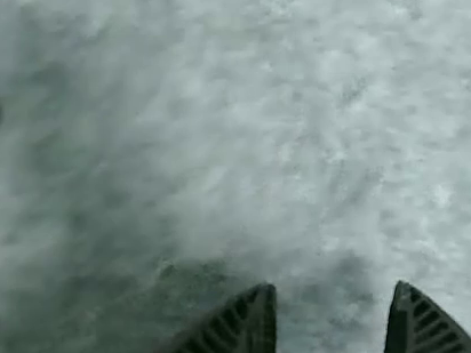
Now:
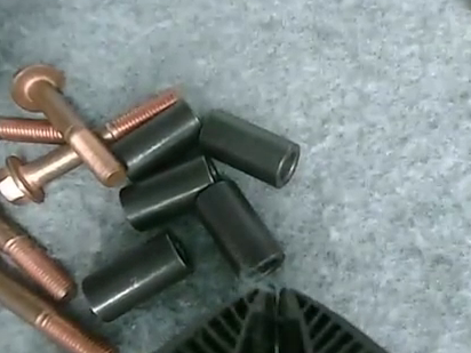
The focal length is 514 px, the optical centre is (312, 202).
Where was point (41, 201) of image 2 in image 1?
out of view
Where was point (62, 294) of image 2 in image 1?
out of view
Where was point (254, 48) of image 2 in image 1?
out of view
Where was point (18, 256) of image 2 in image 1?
out of view
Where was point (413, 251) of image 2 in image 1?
out of view
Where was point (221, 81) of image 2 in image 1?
out of view
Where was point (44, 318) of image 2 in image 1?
out of view
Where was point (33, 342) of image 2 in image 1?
out of view
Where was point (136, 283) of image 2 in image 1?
out of view
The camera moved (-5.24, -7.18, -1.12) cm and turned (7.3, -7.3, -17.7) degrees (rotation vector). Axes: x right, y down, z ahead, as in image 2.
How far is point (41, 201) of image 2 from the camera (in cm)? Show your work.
In image 1: out of view, so can't triangulate
Estimated depth ≈ 19.9 cm
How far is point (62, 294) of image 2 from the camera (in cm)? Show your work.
In image 1: out of view, so can't triangulate
Estimated depth ≈ 18.1 cm
